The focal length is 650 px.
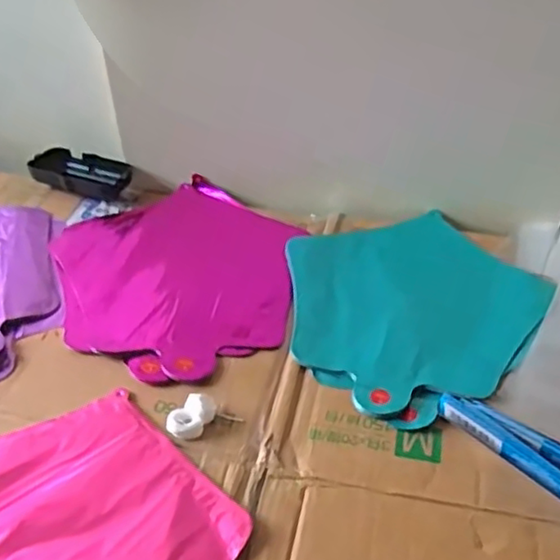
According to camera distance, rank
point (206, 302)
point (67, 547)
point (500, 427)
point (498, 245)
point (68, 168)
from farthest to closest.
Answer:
point (68, 168)
point (498, 245)
point (206, 302)
point (500, 427)
point (67, 547)

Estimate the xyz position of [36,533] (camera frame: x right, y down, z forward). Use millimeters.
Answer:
(-165, 170, 408)

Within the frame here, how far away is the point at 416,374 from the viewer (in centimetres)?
52.1

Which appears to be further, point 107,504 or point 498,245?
point 498,245

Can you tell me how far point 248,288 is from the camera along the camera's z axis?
604 millimetres

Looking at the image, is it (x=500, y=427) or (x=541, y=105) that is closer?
(x=500, y=427)

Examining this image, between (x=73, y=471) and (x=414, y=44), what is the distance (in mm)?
522

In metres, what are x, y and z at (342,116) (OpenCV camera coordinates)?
(0.062, -0.158, 0.704)

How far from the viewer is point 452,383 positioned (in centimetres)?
51.2

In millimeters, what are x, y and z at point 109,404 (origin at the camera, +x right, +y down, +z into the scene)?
(-134, 98, 494)

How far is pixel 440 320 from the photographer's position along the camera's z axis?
0.576 meters

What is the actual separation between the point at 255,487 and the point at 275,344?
0.485 feet

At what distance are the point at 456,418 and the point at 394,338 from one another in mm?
101

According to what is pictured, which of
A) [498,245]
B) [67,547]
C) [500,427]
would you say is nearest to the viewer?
[67,547]

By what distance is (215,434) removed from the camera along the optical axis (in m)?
0.478

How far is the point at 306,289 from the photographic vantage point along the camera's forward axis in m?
0.602

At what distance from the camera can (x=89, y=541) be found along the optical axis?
0.400 metres

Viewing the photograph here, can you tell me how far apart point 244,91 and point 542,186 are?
1.053 ft

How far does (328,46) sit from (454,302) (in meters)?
0.282

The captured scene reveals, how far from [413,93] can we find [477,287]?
21.6 centimetres

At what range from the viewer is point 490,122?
0.716 m

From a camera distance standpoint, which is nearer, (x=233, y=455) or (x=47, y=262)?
(x=233, y=455)

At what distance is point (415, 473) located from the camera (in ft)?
1.479
